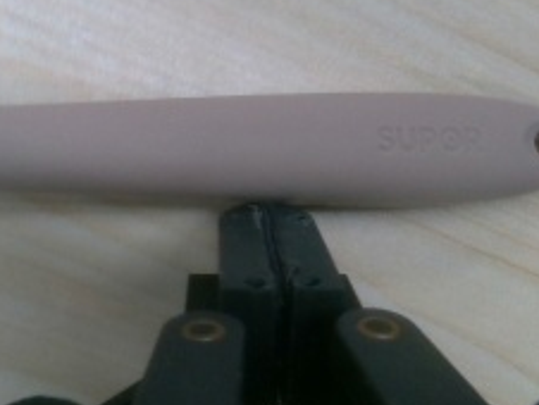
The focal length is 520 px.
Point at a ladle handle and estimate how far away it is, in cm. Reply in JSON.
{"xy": [246, 146], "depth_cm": 9.1}
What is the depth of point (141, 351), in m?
0.116
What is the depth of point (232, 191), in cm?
9.3
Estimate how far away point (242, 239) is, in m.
0.087
